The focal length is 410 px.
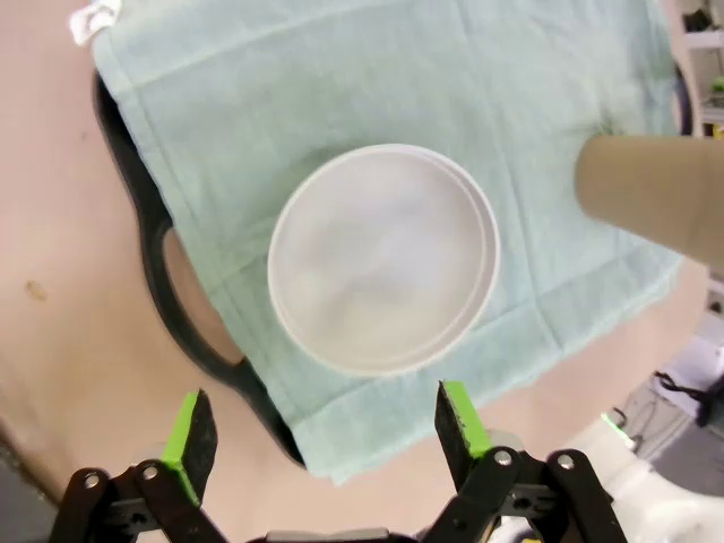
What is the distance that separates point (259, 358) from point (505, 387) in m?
0.17

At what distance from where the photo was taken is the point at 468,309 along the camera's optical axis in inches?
8.21

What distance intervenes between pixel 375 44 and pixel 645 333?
0.38 m

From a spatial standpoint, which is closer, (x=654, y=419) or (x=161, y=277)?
(x=161, y=277)

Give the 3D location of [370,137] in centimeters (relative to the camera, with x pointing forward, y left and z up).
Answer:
(21.4, -0.6, 7.6)

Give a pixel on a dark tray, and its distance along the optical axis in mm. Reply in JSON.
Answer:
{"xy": [166, 286], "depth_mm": 187}

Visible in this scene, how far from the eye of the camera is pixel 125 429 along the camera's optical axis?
236 mm

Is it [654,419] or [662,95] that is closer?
[662,95]

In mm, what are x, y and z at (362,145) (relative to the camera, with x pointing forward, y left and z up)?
(214, -2, 71)

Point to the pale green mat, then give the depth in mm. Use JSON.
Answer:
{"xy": [341, 102], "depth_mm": 203}

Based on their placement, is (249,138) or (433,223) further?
(433,223)

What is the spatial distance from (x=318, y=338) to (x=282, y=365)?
0.173 feet

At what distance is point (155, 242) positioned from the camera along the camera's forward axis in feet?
0.60

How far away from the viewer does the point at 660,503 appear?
0.36m

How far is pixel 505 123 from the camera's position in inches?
9.16

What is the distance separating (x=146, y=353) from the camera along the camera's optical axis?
226 mm

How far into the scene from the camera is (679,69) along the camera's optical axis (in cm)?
23.2

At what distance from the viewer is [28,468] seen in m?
0.22

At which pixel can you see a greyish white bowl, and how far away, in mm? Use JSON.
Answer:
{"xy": [385, 255], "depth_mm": 225}

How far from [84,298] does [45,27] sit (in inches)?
6.42
